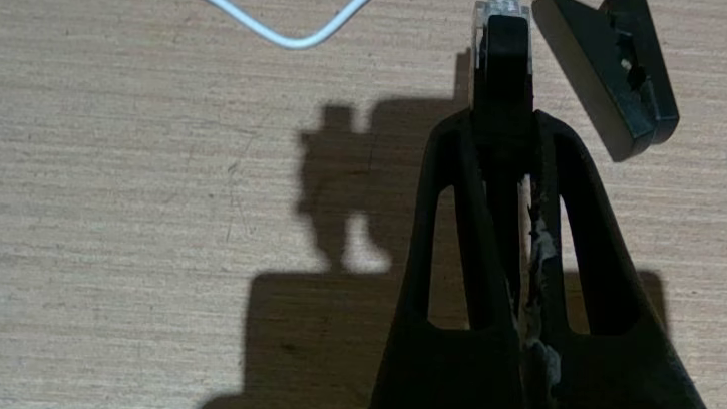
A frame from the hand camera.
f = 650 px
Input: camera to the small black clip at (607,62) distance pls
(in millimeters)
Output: 173
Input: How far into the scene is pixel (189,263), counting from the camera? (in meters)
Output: 0.186
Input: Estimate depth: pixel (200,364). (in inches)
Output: 7.0
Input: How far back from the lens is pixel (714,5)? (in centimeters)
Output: 19.8
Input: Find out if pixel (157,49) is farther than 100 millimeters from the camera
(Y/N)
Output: Y
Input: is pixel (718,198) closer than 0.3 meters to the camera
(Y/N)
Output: Y
